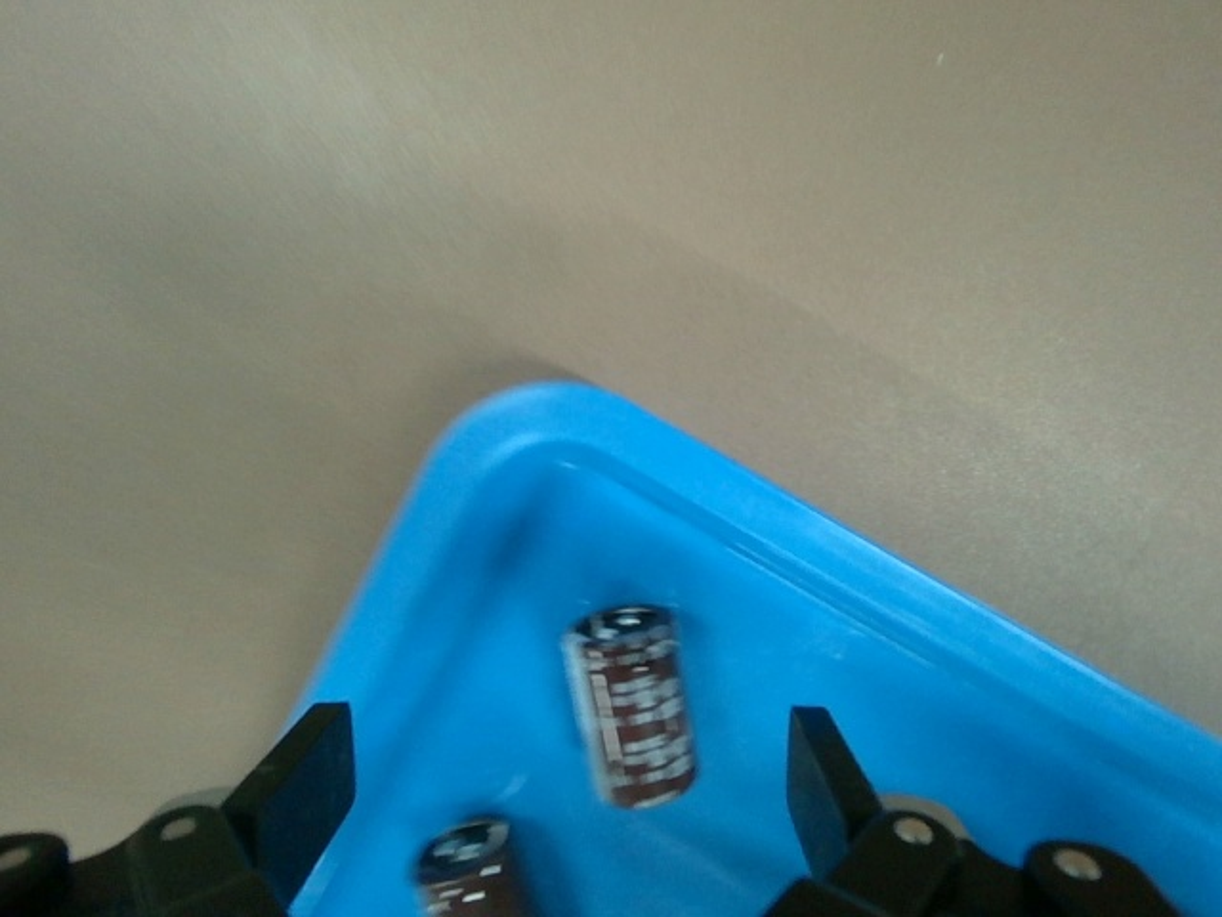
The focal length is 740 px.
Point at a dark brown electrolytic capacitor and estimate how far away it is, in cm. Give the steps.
Position in the image: (631, 703)
Edge pixels: (615, 607), (646, 807)
Size in pixels = √((646 - 615)² + (807 - 607)²) = 202 px
Physical size ≈ 5.1 cm
Distance = focal length × physical size / size in pixels = 740 × 5.1 / 202 = 18.7 cm
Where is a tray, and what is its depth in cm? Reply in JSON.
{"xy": [497, 516], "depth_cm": 19.9}
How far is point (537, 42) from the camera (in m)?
0.194
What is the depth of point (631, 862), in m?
0.222
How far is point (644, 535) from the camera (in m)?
0.207
